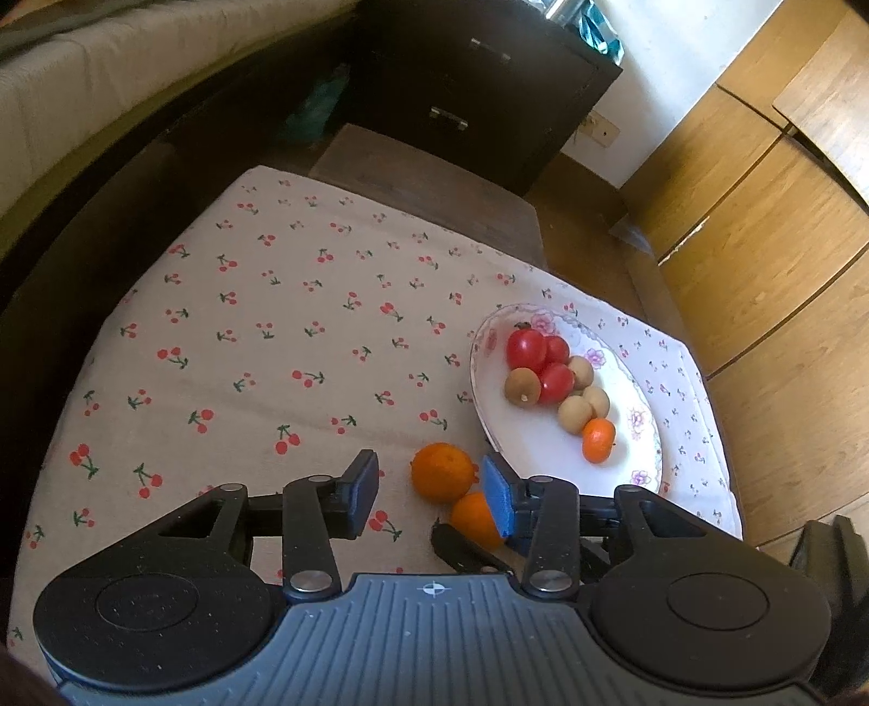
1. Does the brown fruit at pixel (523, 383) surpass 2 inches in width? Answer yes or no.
No.
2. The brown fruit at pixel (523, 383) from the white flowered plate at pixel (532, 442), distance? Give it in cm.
4.1 centimeters.
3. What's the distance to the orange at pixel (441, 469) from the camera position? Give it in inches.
8.2 inches.
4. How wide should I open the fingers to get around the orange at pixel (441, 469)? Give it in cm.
3.4 centimeters.
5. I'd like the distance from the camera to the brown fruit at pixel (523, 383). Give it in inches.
10.5 inches.
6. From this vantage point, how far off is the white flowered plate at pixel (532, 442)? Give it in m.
0.270 meters.
